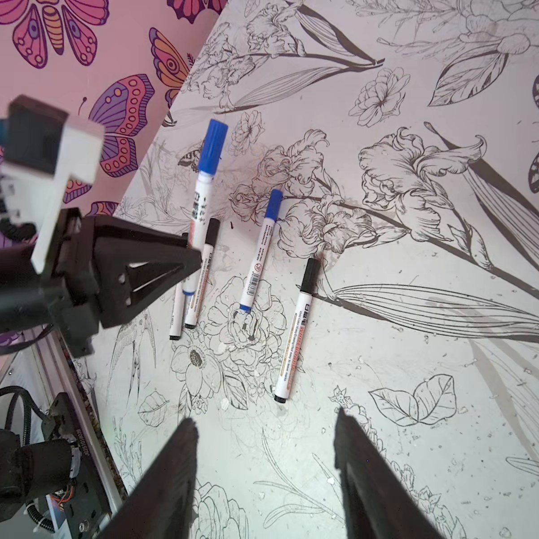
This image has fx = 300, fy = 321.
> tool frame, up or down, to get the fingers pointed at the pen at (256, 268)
down
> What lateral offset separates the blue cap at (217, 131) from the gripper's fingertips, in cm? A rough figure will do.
left: 3 centimetres
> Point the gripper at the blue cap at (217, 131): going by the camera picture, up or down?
up
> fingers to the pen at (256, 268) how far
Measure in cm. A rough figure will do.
26 centimetres
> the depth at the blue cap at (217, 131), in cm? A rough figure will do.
21 centimetres
